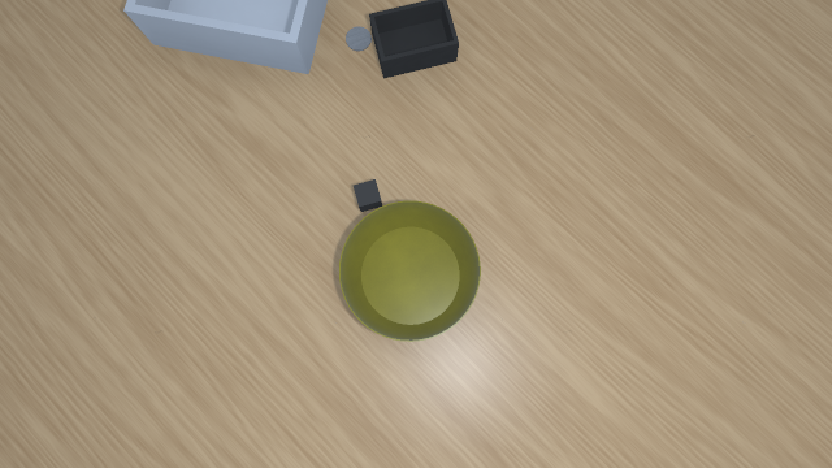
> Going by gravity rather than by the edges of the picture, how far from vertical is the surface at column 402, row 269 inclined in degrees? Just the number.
90
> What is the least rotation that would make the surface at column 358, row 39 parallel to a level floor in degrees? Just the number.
0
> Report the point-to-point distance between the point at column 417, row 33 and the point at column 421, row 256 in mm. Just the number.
216
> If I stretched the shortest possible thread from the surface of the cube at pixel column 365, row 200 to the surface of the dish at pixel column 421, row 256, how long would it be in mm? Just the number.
16
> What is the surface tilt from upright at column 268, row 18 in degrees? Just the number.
90
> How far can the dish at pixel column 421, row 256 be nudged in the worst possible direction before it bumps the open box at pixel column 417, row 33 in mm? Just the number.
132
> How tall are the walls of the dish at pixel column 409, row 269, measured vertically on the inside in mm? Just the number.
38
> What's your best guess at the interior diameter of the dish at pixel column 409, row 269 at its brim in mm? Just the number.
114
